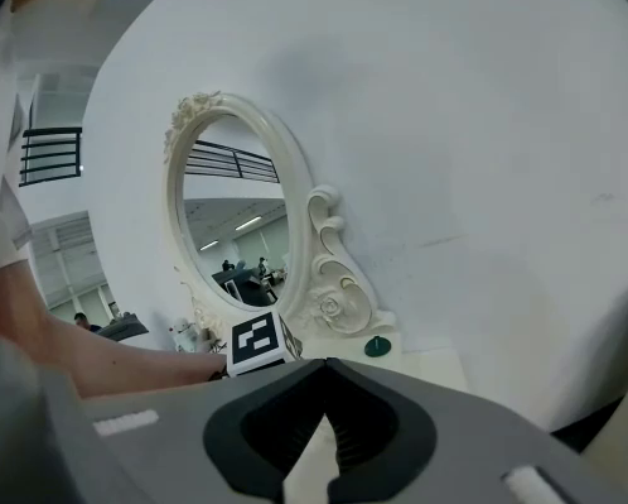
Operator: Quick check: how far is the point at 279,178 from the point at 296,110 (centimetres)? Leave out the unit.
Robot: 15.2
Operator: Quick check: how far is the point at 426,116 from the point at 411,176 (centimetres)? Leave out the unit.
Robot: 11.7
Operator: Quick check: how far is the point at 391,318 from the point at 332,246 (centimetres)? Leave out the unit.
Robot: 20.1
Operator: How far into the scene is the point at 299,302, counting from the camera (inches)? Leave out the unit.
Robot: 17.2
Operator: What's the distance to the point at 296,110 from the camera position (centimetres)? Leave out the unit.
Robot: 35.6
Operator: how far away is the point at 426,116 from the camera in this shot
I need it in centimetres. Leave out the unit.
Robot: 27.6
